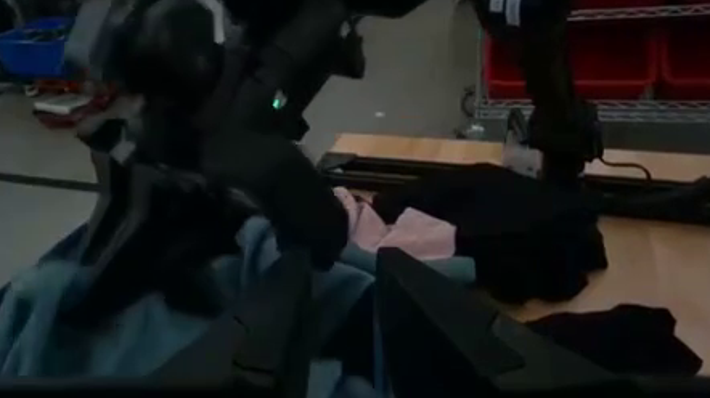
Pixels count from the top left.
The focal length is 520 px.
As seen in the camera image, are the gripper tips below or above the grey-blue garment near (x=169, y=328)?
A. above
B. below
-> A. above
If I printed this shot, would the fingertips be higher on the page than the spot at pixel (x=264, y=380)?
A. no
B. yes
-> B. yes
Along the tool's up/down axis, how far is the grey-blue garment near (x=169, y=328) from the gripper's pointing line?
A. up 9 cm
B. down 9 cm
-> B. down 9 cm
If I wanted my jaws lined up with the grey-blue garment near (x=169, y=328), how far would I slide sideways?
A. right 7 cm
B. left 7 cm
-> B. left 7 cm
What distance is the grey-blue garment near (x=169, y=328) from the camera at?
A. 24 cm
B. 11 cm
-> A. 24 cm
